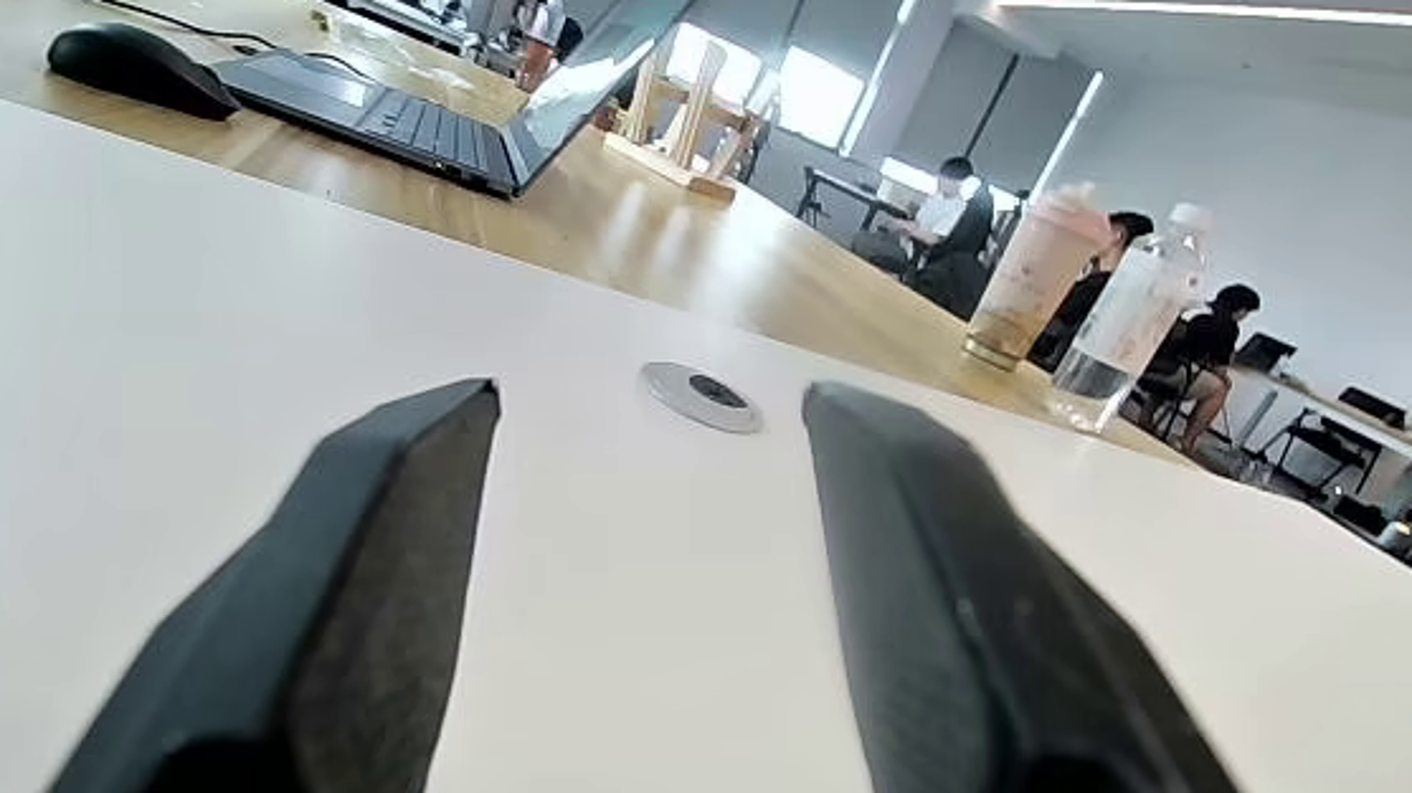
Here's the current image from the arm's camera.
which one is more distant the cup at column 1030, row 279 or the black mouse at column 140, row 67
cup

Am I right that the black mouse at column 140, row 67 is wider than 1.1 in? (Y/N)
Y

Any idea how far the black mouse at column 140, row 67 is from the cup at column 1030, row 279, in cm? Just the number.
72.8

